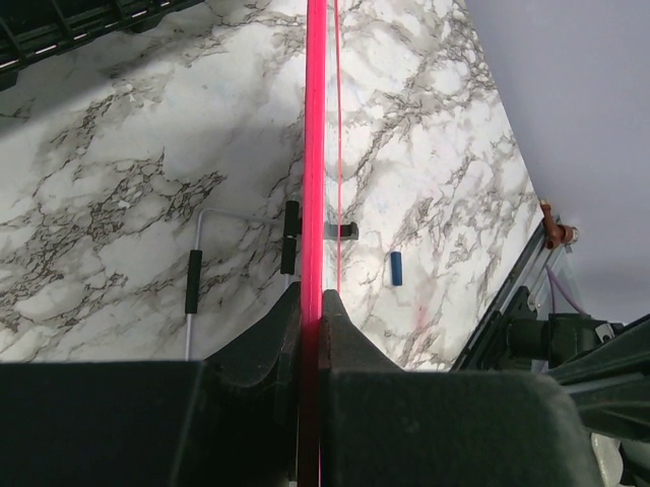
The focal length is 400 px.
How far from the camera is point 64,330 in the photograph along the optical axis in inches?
10.87

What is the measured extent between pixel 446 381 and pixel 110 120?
0.344 m

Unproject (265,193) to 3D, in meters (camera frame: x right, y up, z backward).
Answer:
(-0.060, 0.054, -0.388)

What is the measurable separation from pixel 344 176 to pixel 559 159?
1.665ft

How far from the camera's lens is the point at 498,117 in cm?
69.7

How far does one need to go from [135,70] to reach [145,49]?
0.022 m

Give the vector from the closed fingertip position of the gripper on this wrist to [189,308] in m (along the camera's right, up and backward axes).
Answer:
(-0.109, -0.032, -0.181)

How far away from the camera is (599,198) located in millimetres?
736

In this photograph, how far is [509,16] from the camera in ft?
2.134

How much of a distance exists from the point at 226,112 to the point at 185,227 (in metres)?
0.117

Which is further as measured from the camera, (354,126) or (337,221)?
(354,126)

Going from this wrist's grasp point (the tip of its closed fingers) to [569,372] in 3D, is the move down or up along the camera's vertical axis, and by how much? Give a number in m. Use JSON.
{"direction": "down", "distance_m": 0.053}

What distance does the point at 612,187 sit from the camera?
0.710 meters

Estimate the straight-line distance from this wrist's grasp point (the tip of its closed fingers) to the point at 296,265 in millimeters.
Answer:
249

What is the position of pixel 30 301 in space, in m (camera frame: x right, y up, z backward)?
(-0.201, -0.036, -0.266)

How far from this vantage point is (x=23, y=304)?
263mm

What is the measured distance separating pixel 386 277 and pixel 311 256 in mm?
380

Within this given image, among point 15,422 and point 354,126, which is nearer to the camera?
point 15,422

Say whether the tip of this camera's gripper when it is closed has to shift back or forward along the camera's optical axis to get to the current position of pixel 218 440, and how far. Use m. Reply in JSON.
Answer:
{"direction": "back", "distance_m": 0.108}

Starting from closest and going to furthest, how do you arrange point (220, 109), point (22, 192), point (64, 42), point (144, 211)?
point (64, 42) → point (22, 192) → point (144, 211) → point (220, 109)

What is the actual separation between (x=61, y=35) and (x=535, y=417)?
254 millimetres

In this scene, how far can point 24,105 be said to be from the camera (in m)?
0.272

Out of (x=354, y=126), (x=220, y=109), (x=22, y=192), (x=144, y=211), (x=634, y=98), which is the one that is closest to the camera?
(x=22, y=192)

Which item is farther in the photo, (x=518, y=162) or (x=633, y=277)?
(x=633, y=277)

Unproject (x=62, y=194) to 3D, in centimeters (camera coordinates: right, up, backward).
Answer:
(-19.0, 3.9, -28.2)

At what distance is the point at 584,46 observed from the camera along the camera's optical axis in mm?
617

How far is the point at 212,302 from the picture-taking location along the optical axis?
34.6 cm
